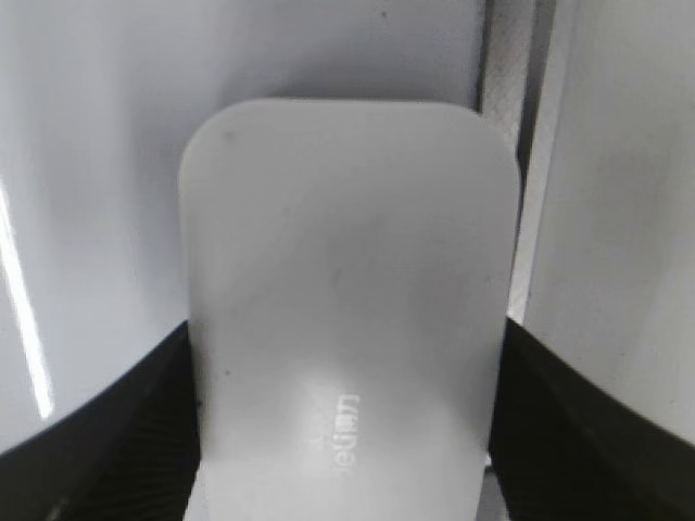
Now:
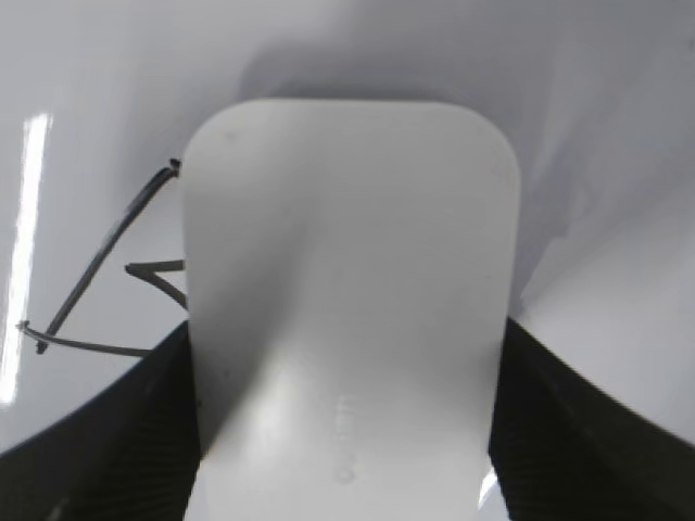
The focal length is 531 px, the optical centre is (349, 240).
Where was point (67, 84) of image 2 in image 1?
out of view
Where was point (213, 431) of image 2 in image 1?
moved
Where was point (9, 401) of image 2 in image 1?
out of view
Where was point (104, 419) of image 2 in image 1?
on the gripper
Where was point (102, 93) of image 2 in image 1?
out of view
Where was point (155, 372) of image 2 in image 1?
on the gripper
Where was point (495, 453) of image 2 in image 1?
on the gripper
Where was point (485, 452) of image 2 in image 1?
moved
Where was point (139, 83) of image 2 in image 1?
out of view
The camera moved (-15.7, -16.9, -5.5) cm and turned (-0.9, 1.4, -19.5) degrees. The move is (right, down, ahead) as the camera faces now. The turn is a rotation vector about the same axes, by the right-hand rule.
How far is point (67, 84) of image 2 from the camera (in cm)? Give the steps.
Same point in image 1: out of view, so can't triangulate
Depth ≈ 13.6 cm
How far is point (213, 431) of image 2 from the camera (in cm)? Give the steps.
Same point in image 1: it moved, so can't triangulate
Depth ≈ 10.6 cm
